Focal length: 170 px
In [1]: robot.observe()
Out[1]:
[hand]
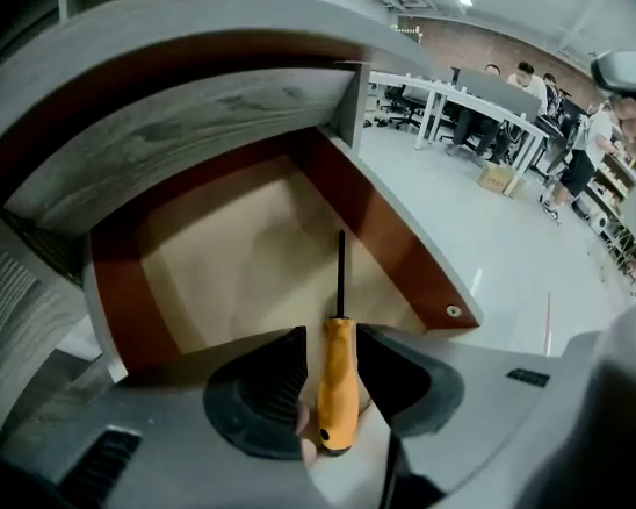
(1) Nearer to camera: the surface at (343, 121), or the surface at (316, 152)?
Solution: surface at (343, 121)
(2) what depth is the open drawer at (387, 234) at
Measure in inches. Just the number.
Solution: 5.0
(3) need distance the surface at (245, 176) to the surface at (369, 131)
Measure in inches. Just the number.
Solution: 100.8
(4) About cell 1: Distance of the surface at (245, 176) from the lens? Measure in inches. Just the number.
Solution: 6.0
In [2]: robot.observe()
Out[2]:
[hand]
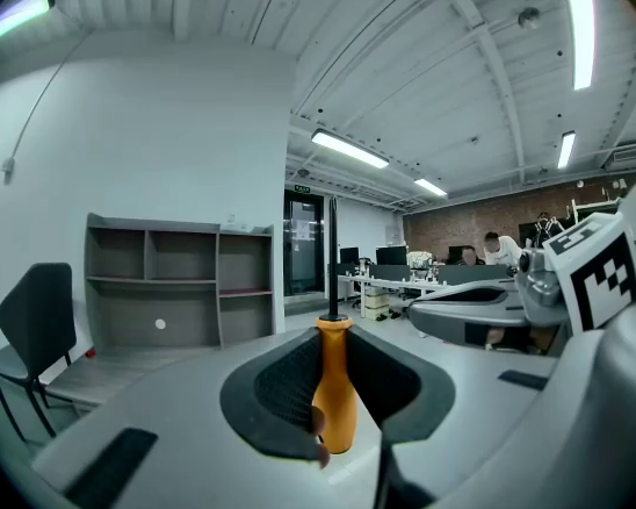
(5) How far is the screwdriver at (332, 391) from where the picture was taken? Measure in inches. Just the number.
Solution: 3.9
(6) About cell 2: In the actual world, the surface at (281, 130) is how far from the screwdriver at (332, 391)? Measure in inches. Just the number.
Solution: 50.3
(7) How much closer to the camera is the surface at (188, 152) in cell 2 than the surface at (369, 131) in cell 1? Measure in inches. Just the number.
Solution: 50.6
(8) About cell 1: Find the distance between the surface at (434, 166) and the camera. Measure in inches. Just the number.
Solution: 56.8
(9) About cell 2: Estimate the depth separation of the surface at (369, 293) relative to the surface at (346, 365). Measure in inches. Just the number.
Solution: 118.0
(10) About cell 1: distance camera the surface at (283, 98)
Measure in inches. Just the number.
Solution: 3.1
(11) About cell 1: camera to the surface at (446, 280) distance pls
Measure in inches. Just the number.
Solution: 4.2
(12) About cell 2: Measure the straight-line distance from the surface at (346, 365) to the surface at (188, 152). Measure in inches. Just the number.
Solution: 43.4
